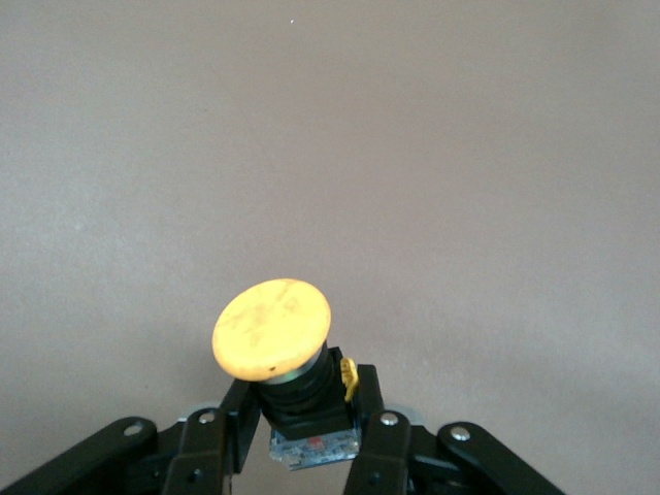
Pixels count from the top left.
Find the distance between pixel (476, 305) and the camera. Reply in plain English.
Pixel (476, 305) sits about 25 cm away.
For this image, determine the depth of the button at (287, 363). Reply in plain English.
About 11 cm.
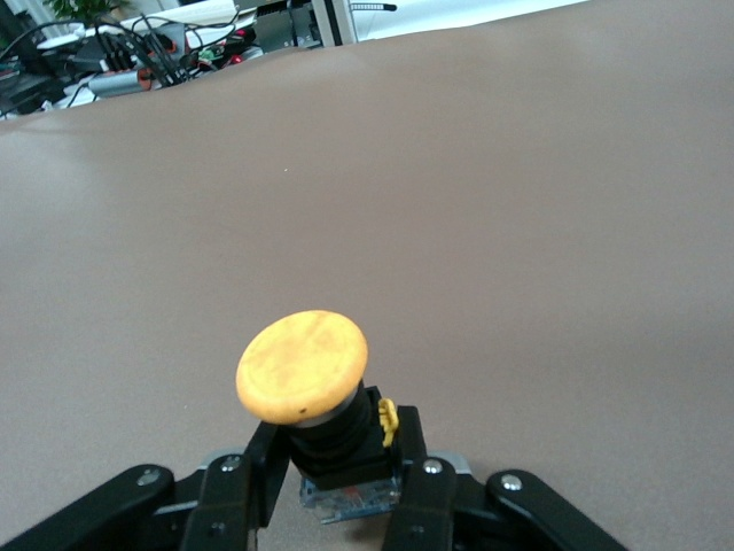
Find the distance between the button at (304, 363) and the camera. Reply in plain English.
The button at (304, 363) sits about 12 cm away.
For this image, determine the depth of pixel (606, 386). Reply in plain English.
About 19 cm.
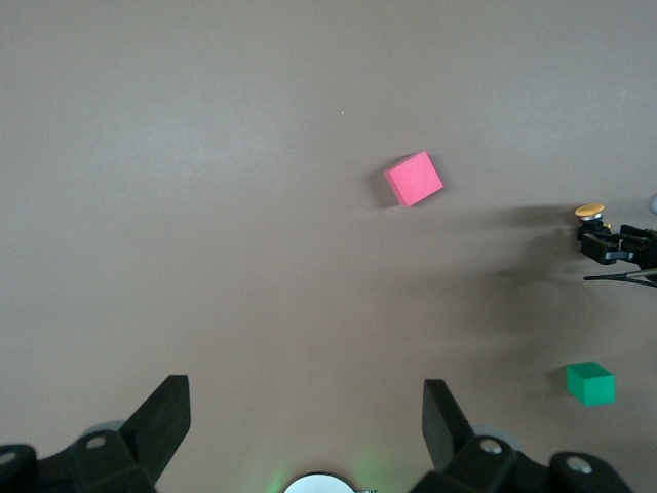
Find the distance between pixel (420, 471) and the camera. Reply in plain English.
Pixel (420, 471) sits about 73 cm away.
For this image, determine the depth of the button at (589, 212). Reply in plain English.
About 61 cm.
